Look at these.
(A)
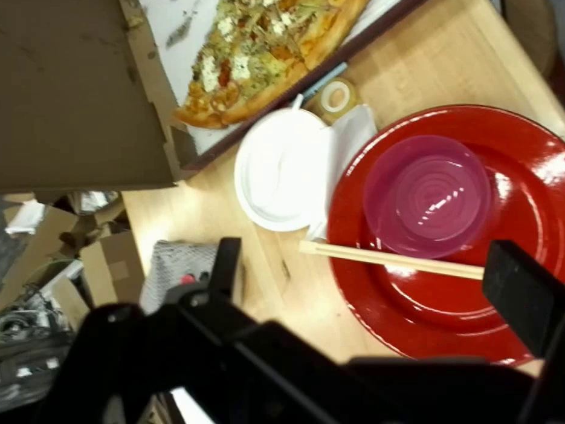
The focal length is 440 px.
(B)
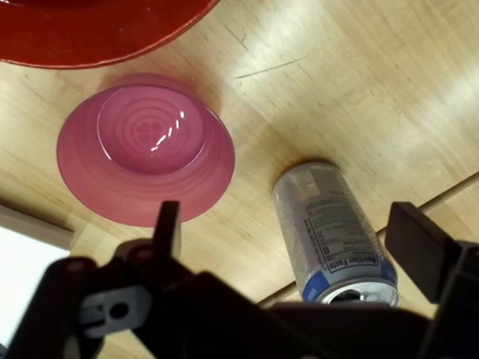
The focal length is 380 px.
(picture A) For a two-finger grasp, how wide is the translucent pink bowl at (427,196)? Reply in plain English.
13 cm wide.
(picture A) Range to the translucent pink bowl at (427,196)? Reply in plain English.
Roughly 46 cm.
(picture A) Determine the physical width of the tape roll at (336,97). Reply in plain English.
roughly 6 cm
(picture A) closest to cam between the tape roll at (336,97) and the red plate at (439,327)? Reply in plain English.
The red plate is the nearer one.
